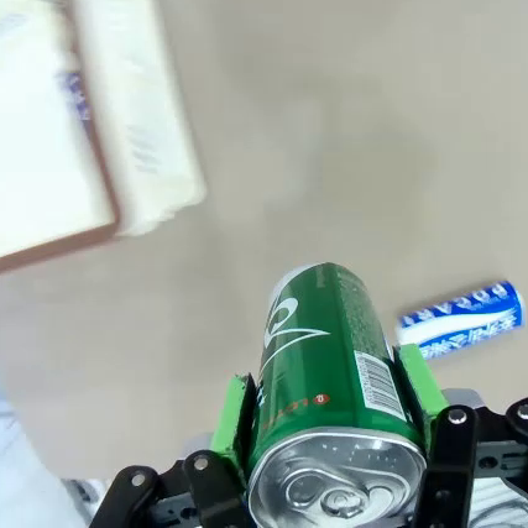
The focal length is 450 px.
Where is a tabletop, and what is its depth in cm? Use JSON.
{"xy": [402, 121], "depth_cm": 42.9}
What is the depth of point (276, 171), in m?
0.444
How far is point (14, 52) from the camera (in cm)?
40.1
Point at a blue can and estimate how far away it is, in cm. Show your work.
Position in the image: (459, 314)
Opposite edges: (452, 298), (469, 346)
Size in the image = √((469 − 452)² + (346 − 298)²) = 51 px
True size ≈ 5.4 cm
Distance = focal length × true size / size in the image = 450 × 5.4 / 51 = 47.6 cm
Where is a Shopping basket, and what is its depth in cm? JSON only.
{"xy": [17, 121], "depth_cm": 42.5}
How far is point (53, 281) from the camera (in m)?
0.478
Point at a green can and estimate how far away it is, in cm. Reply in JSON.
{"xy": [320, 366], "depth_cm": 11.9}
